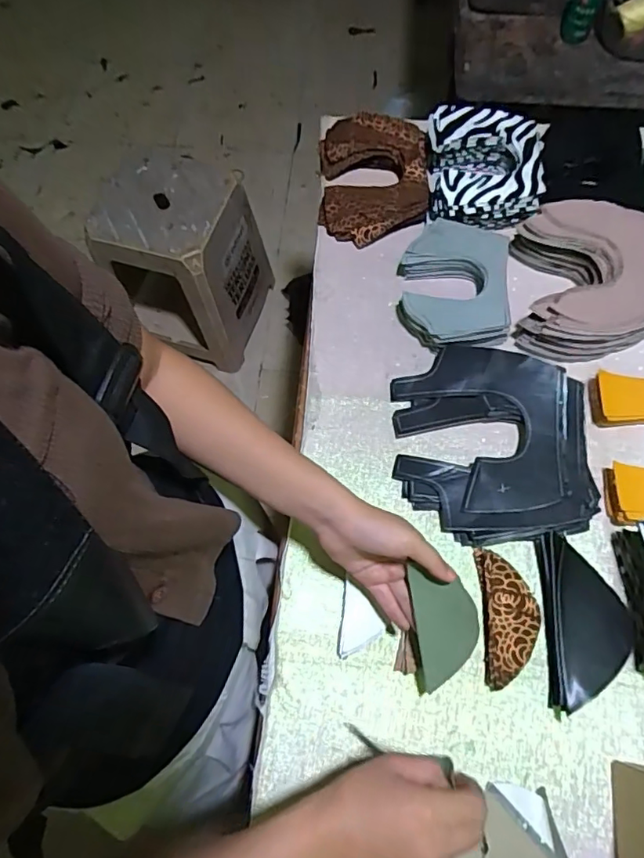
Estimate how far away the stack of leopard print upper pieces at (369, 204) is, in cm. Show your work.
Endpoints: (362, 112), (362, 248)
True span ~ 17.8 cm
Span in the image = 248 - 112 = 136 px
Focal length ~ 530 px
Depth = focal length * true span / span in the image = 530 * 17.8 / 136 = 69.4 cm
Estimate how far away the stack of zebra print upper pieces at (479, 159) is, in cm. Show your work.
Endpoints: (488, 106), (488, 229)
True span ~ 15.7 cm
Span in the image = 229 - 106 = 123 px
Depth = focal length * true span / span in the image = 530 * 15.7 / 123 = 67.7 cm
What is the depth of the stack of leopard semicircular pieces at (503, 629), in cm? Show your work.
Endpoints: (484, 548), (497, 691)
True span ~ 13.4 cm
Span in the image = sqrt((497 - 484)**2 + (691 - 548)**2) = 144 px
Depth = focal length * true span / span in the image = 530 * 13.4 / 144 = 49.3 cm
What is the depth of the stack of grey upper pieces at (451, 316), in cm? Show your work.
Endpoints: (444, 220), (444, 345)
True span ~ 14.7 cm
Span in the image = 345 - 220 = 125 px
Depth = focal length * true span / span in the image = 530 * 14.7 / 125 = 62.3 cm
